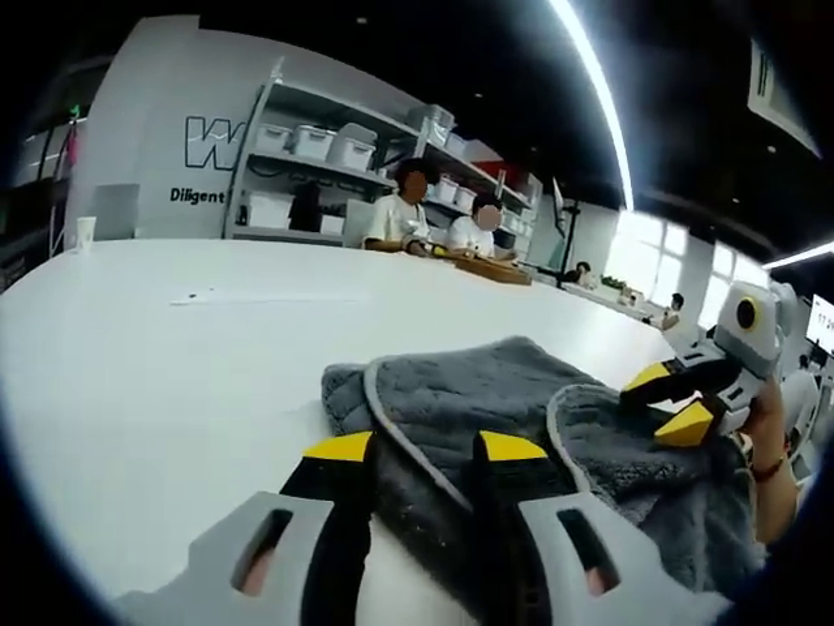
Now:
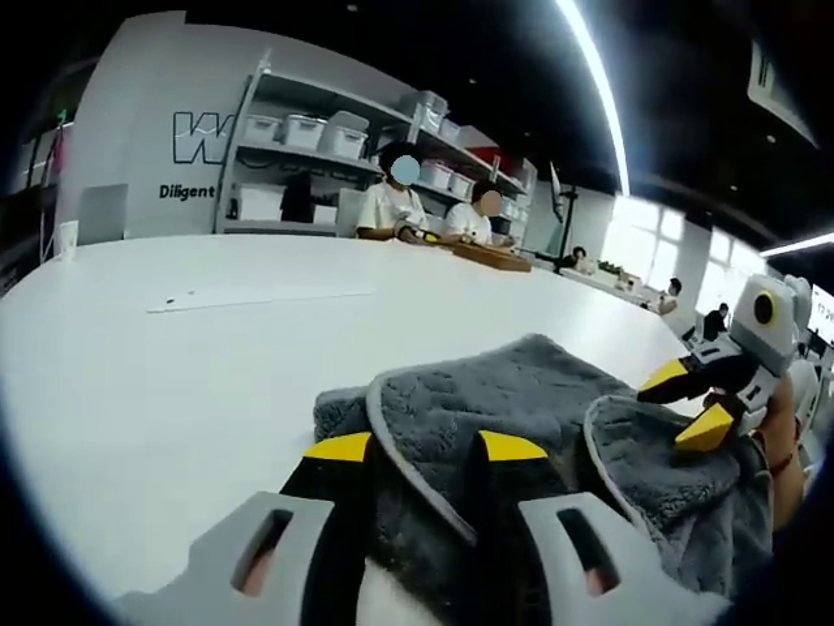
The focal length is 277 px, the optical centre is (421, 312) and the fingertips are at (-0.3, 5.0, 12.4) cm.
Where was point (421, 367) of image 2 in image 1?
[413, 355]
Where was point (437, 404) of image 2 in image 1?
[423, 384]
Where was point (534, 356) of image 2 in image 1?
[515, 355]
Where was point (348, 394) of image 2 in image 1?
[350, 367]
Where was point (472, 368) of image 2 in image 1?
[458, 361]
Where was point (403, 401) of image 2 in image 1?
[393, 379]
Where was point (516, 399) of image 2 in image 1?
[493, 387]
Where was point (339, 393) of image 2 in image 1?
[342, 366]
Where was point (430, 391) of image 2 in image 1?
[419, 375]
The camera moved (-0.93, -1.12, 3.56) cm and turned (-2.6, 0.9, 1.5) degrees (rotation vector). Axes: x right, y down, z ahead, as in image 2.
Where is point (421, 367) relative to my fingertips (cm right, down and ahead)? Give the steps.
In image 1: (413, 355)
Lens distortion: small
Corrected for the turn = (413, 355) rotated by (2.6, -0.9, -1.5) degrees = (410, 342)
Parallax in y = 342 − 367 = -25 px
Pixels from centre = 342 − 312 = 30 px
Depth = (focal length × move down − pixels from centre × move ahead) / parallax = (277 × (-1.12) − 30 × 3.56) / (-25) = (-310.24 − 106.8) / (-25) = -417.04 / (-25) = 16.7 cm
Right of the camera = (x − centre x) × depth / focal length = (421 − 421) × 16.7 / 277 = 0.0 cm
Down from the camera = (y − centre y) × depth / focal length = (367 − 312) × 16.7 / 277 = 3.3 cm
From the fingertips = (right, down, depth) − fingertips = (0.0, 3.3, 16.7) − (-0.3, 5.0, 12.4) = (0.3, -1.7, 4.3) cm
Is that point where the fingertips would close? no
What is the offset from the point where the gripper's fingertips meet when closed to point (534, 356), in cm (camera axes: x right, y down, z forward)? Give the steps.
In image 1: (515, 355)
Lens distortion: too large to triangulate
Depth ≈ 22.8 cm
Right of the camera ≈ 10.0 cm
Down from the camera ≈ 3.9 cm
From the fingertips = (right, down, depth) − fingertips = (10.0, 3.9, 22.8) − (-0.3, 5.0, 12.4) = (10.3, -1.1, 10.4) cm
Is that point where the fingertips would close? no
